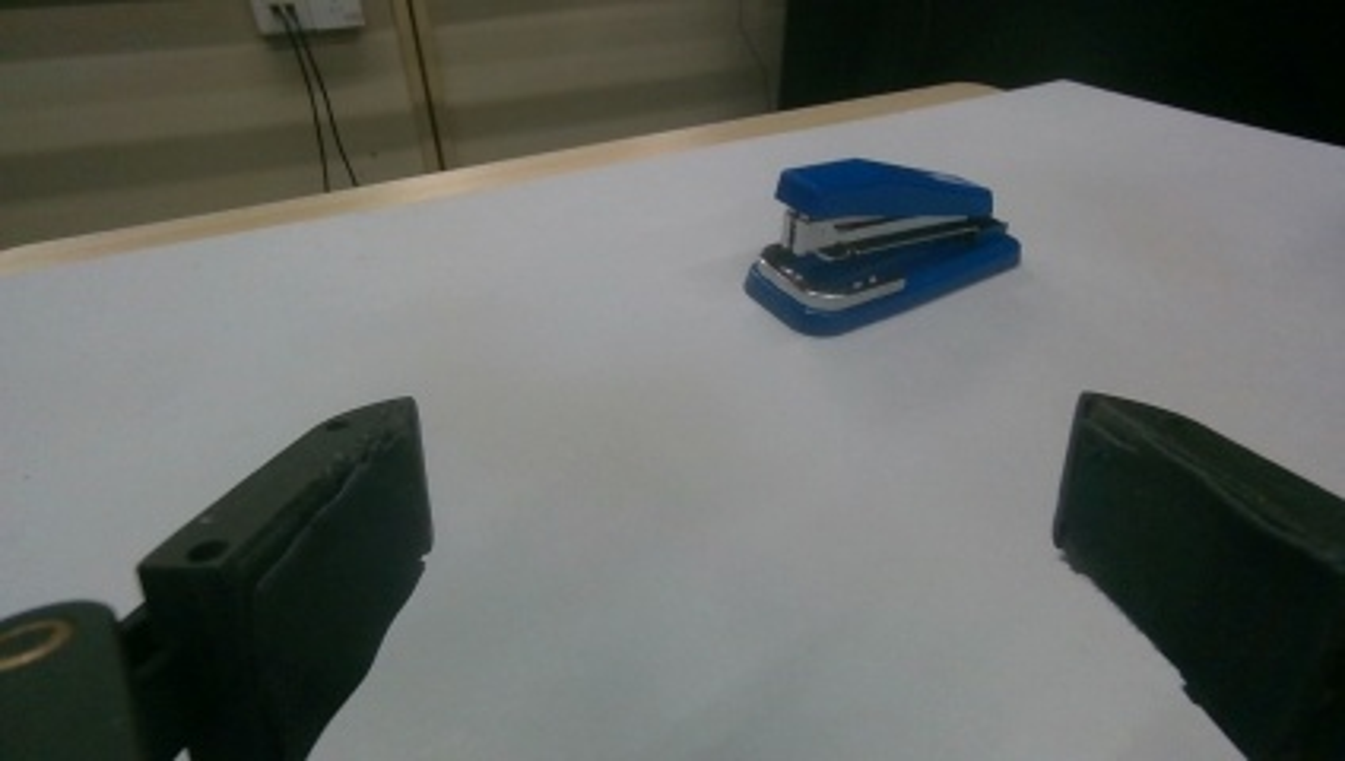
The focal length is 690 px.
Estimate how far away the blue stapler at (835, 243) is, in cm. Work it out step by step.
Real span ≈ 11.7 cm
Edges: (748, 276), (986, 187)
Span in pixels = sqrt((986 - 748)^2 + (276 - 187)^2) = 254 px
Distance from the camera = focal length * real span / span in pixels = 690 * 11.7 / 254 = 31.8 cm
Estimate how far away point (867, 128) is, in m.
0.495
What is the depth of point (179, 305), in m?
0.298
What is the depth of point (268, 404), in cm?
24.6
